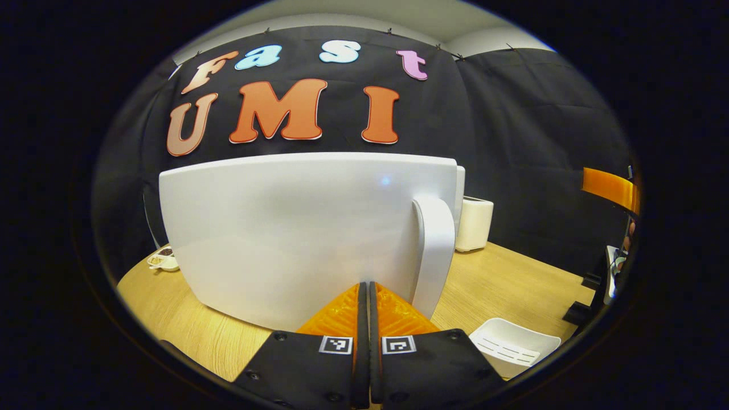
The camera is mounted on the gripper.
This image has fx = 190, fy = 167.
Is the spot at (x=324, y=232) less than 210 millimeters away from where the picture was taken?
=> Yep.
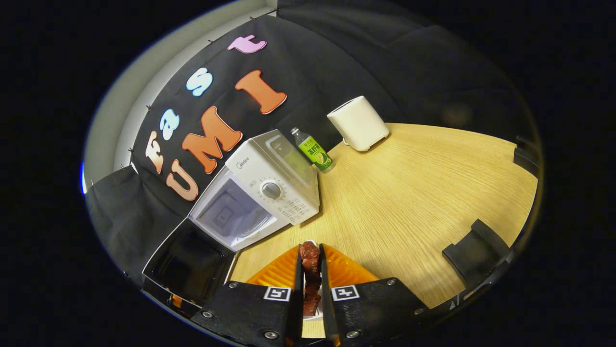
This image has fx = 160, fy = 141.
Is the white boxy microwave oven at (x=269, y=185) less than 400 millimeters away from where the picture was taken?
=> Yep.
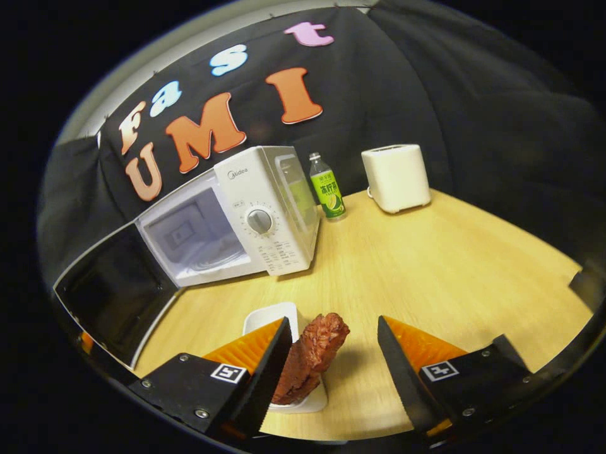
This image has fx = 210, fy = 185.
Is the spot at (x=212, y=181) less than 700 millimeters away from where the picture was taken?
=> Yep.
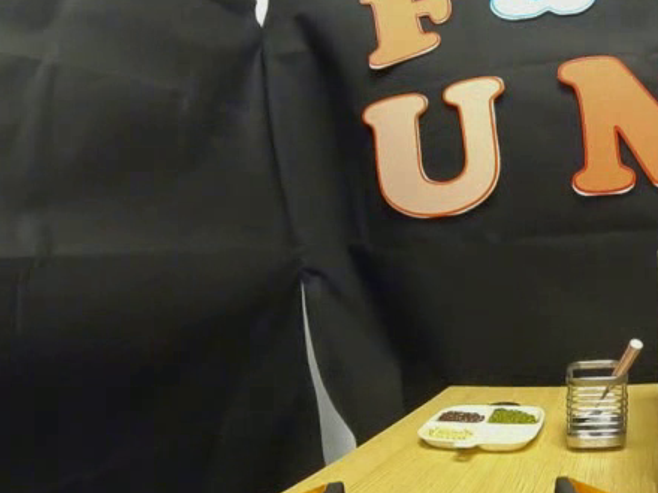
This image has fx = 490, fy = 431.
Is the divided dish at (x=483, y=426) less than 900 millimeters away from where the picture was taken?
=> Yep.
